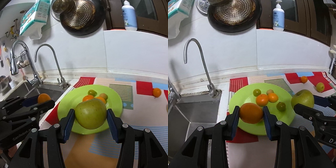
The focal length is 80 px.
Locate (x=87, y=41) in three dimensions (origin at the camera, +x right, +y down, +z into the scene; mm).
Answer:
(14, -208, 349)

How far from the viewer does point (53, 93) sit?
0.440m

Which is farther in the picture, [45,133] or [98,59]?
[98,59]

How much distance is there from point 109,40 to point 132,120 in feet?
1.077

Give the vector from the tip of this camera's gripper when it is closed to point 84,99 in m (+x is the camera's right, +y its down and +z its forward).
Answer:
(-0.012, 0.006, 0.136)

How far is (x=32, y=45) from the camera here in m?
0.515

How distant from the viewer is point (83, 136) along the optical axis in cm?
18.3

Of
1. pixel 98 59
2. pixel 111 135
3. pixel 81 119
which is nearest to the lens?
pixel 81 119

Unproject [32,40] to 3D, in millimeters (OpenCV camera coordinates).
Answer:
(-433, -366, 485)

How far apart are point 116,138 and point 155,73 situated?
395mm

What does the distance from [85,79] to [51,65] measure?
29.8cm

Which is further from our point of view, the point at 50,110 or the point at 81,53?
the point at 81,53

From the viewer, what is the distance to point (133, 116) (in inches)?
7.70

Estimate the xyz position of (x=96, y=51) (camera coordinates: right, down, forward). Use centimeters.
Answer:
(5.6, -15.8, 36.4)

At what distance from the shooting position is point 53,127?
0.070m

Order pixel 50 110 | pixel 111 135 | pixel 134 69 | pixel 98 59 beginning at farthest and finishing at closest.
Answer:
pixel 98 59, pixel 134 69, pixel 50 110, pixel 111 135

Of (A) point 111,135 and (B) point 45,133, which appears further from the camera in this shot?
(A) point 111,135

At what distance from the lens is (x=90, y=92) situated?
0.994ft

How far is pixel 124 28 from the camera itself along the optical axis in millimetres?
286

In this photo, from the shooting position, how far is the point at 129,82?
0.331 meters

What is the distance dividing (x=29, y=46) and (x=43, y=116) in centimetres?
62.9

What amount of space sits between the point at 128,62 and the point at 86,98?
254 millimetres

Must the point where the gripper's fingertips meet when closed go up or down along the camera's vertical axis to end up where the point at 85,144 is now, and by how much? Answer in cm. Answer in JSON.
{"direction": "down", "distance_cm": 10.9}

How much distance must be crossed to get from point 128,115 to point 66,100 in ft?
0.750

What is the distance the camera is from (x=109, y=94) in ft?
0.937

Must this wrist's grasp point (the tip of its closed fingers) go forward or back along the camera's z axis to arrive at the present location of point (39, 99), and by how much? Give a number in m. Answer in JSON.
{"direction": "forward", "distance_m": 0.026}

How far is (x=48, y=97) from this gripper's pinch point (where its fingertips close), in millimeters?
95
